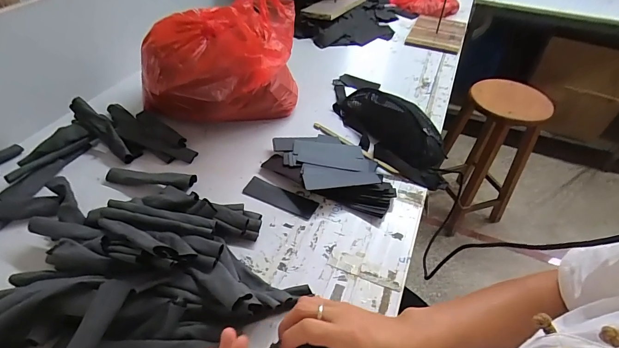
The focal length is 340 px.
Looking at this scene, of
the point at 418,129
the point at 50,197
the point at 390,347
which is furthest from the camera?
the point at 418,129

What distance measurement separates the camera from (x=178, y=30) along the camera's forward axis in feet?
2.54

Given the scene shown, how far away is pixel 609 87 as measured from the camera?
147.3 cm

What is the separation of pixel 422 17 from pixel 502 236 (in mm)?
1174

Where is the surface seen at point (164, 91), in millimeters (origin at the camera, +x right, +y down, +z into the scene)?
(-306, -175, 723)

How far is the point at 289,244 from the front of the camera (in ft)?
2.00

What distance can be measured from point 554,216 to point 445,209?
577 millimetres

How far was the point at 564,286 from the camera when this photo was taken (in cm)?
37.0

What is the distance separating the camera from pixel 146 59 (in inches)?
28.87

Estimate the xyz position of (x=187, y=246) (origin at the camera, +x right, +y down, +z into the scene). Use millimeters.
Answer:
(-184, 109, 515)

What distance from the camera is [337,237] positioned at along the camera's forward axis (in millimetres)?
624

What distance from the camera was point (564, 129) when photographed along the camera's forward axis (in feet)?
5.68

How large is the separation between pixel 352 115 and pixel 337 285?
46.0cm

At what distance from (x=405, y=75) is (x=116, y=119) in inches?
32.25

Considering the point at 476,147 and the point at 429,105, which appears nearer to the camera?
the point at 429,105

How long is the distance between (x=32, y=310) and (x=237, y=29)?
22.44 inches

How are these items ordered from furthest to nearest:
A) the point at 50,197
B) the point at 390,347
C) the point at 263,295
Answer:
the point at 50,197
the point at 263,295
the point at 390,347

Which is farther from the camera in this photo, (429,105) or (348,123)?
(429,105)

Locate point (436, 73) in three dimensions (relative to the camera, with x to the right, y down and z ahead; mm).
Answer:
(414, -328, 1115)

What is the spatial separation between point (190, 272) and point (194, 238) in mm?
53

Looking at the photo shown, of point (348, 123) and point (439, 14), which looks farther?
point (439, 14)

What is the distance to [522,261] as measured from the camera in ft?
4.73

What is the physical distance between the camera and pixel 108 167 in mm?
717
